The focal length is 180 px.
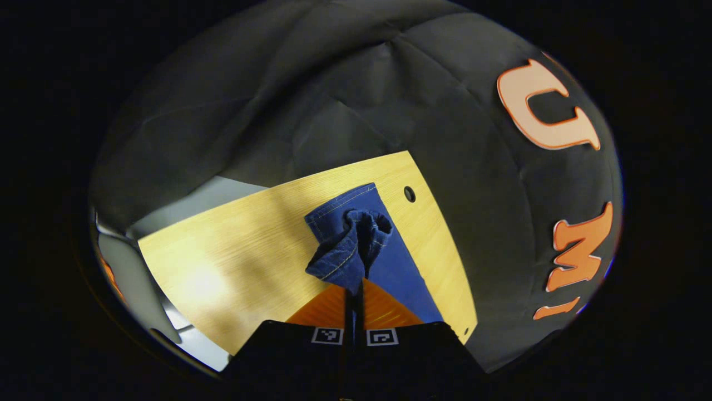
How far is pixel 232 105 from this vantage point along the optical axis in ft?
1.18

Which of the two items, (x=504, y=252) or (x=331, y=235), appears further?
(x=504, y=252)

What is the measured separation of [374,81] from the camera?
1.696 ft

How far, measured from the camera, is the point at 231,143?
0.59 meters

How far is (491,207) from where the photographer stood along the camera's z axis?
54.5 cm

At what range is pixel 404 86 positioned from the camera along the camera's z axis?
0.50 metres

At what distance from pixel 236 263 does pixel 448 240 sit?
2.450 feet

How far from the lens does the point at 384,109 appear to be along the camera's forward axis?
613 mm

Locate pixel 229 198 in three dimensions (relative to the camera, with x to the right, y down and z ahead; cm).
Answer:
(-84.0, -4.4, 97.1)

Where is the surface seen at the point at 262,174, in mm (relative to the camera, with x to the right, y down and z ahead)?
(-602, -222, 1023)

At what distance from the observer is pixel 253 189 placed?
110.3 centimetres

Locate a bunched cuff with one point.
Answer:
(350, 250)

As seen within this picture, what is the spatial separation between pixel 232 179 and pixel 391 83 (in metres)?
1.14

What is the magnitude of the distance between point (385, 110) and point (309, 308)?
2.420 feet

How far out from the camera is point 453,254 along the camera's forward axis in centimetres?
67.8

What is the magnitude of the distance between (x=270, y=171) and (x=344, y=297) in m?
1.09

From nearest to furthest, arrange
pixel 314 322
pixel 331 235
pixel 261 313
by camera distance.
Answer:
pixel 314 322, pixel 261 313, pixel 331 235

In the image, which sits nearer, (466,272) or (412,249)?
(412,249)
